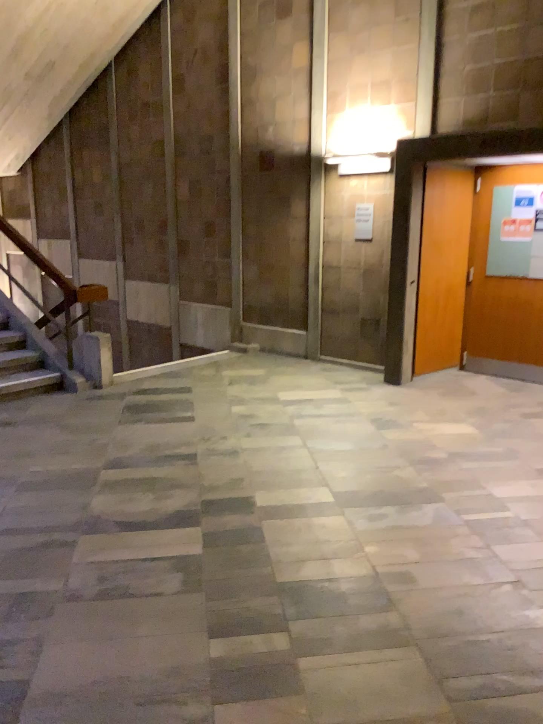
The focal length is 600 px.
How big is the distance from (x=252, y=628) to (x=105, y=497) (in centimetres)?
141

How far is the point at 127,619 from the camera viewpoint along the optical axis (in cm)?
234

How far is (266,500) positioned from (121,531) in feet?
2.65

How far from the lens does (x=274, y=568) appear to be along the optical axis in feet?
8.84

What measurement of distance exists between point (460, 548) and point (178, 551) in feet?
4.40

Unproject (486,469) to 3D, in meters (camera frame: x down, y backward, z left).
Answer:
(0.73, -3.79, -1.36)

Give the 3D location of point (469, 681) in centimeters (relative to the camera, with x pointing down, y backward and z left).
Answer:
(111, -203, -67)

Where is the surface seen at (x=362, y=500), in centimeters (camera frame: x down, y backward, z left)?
(82, -336, -51)

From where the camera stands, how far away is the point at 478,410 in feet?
16.2

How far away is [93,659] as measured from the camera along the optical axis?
2.13 metres

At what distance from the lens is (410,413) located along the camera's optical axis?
4.85 metres

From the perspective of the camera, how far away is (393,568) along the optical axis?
269 centimetres

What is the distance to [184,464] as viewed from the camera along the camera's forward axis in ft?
12.8

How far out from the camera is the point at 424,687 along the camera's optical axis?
2004 mm

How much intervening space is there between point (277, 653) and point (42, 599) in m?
1.01

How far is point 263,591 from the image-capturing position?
253cm

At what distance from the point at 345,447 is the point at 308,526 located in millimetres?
1150
